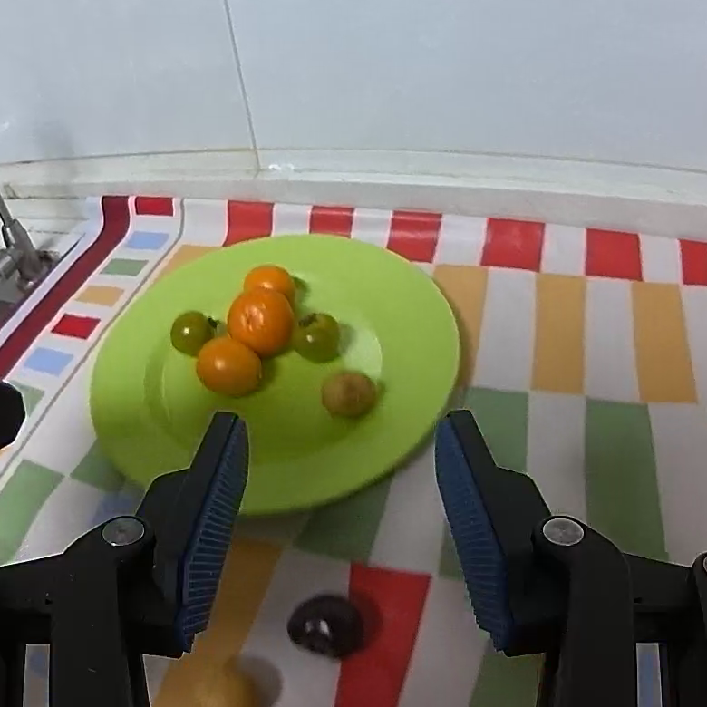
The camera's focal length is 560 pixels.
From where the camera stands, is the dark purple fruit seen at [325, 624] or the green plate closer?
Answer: The dark purple fruit
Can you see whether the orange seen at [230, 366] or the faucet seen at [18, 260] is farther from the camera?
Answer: The faucet
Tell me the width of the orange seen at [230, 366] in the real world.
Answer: Around 3.8 cm
